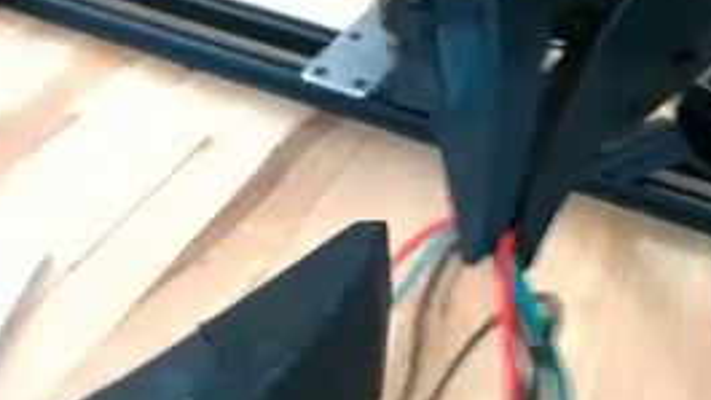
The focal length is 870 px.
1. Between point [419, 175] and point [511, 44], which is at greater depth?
Probably point [419, 175].
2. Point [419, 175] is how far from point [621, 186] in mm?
Somewhere around 133 millimetres.
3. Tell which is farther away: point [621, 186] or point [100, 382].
Probably point [621, 186].
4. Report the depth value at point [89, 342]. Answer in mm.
The camera is 472 millimetres from point [89, 342].
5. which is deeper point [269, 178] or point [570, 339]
I'd go with point [269, 178].
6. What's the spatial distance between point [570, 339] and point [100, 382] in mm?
I get 242 millimetres.
